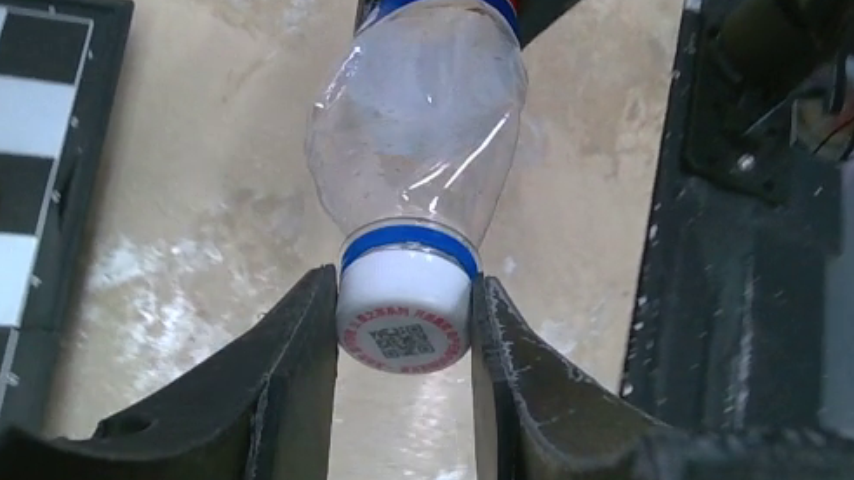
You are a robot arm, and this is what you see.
- fingertip closer (the white cap at (404,294) or the chessboard at (9,65)): white cap
